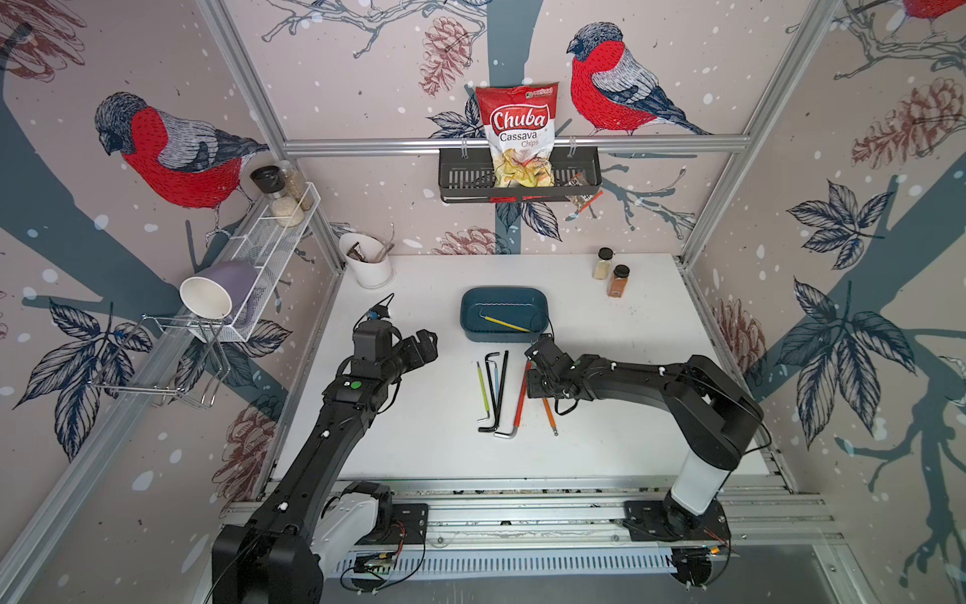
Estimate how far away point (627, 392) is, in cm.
58.3
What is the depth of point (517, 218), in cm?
117.9
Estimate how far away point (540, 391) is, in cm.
84.2
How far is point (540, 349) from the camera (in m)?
0.738
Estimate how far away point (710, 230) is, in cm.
115.0
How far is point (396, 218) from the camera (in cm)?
116.1
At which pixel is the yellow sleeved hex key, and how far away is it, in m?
(479, 309), 1.092 m
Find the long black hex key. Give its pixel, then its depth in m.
(506, 354), 1.002 m
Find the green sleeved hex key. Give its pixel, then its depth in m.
(482, 386), 0.946 m
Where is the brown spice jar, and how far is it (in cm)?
(617, 289), 110.1 cm
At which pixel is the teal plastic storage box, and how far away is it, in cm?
(495, 314), 111.2 cm
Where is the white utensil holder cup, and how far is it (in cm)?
(372, 268), 112.2 cm
